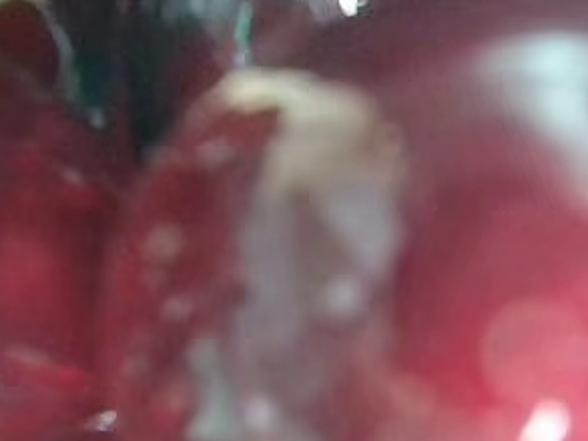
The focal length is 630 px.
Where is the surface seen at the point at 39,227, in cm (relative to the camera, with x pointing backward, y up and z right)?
(-6.9, -0.1, -2.5)

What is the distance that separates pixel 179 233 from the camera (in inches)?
2.54

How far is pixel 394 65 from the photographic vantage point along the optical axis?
0.067 meters

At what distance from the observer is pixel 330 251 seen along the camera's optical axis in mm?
58

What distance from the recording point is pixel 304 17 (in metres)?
0.075

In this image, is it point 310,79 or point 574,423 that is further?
point 310,79

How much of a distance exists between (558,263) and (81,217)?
0.049m

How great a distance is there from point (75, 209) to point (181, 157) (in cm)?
1.3

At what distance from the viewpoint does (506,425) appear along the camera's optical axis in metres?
0.051

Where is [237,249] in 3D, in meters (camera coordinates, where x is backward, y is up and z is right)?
(-0.061, -0.003, -0.005)

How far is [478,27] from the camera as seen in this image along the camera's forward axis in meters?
0.066

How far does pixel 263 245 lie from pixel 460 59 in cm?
2.7

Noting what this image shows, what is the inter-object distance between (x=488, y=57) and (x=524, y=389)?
3.3 centimetres

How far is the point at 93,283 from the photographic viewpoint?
70 millimetres

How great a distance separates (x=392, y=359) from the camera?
5.8 centimetres

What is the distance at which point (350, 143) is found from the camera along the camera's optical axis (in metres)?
0.062

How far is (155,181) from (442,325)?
3.2cm

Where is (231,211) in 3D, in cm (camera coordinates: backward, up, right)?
(-6.2, 0.1, -0.6)
